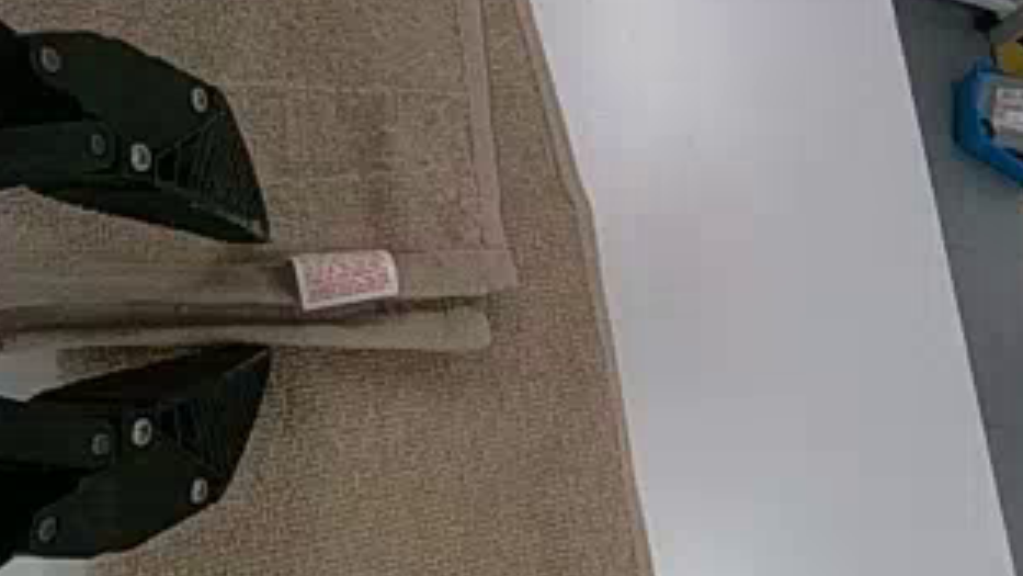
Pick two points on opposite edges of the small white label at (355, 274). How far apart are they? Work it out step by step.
Physical size ≈ 3.0 cm
Endpoints: (298, 284), (395, 268)
Size in pixels = sqrt((395 - 298)^2 + (284 - 268)^2) = 98 px
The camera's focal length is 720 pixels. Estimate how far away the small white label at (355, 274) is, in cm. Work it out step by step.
Depth = focal length * physical size / size in pixels = 720 * 3.0 / 98 = 22.0 cm
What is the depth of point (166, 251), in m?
0.205
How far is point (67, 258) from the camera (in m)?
0.196
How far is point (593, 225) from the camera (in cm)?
27.2
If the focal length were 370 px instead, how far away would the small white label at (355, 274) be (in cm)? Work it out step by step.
Depth = focal length * physical size / size in pixels = 370 * 3.0 / 98 = 11.3 cm
